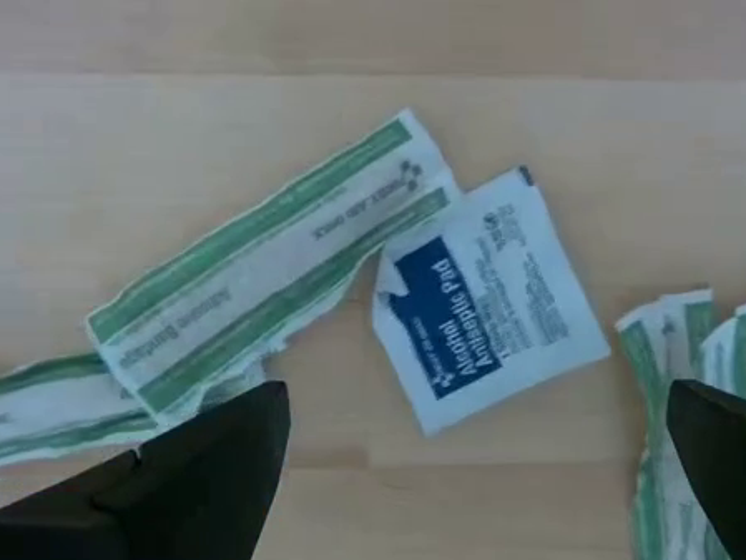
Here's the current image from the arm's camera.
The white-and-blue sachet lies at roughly 13 cm from the camera.
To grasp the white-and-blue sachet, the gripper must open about 5 cm.
